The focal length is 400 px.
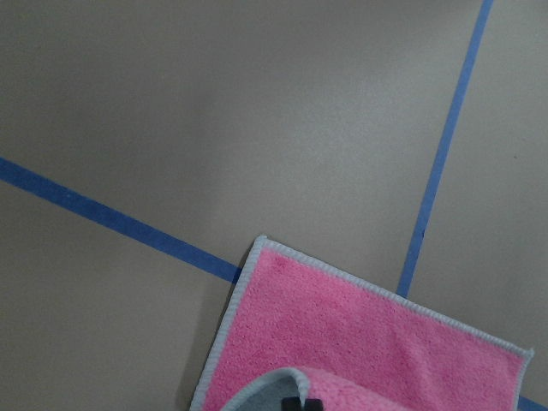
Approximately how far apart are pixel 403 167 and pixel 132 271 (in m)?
0.181

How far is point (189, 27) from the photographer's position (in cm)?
22.6

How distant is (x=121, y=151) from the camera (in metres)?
0.207

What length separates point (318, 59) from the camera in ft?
0.830

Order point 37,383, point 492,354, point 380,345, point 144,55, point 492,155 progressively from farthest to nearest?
point 492,155 > point 492,354 > point 380,345 > point 144,55 > point 37,383

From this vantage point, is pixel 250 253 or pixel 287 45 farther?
pixel 287 45

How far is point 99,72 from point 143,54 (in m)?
0.025

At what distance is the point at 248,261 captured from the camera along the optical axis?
0.223 m

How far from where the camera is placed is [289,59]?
24.6 cm

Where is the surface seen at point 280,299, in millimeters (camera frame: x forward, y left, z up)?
(227, -4, -52)

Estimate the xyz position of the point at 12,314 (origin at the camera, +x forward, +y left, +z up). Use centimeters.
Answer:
(18.3, 12.1, -5.0)

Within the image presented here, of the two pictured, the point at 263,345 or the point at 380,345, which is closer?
the point at 263,345

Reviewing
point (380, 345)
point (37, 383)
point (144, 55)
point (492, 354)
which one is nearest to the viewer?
point (37, 383)

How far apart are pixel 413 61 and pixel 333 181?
0.365ft

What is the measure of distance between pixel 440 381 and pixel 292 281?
12.0 centimetres

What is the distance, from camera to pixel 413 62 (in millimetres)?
279

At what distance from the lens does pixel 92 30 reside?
208 millimetres

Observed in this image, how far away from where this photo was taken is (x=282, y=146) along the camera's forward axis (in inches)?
9.36

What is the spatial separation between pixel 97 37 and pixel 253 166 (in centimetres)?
10.7

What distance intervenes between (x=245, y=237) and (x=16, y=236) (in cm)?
11.1

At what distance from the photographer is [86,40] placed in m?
0.207

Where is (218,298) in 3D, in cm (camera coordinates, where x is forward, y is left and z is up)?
(21.6, 3.0, -5.0)

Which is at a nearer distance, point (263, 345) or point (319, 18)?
point (263, 345)
